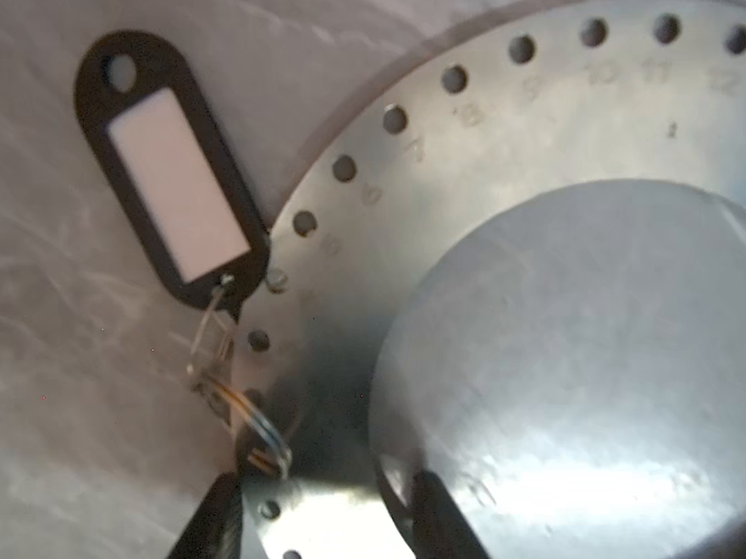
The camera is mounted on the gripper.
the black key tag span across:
22mm
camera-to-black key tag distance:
84mm
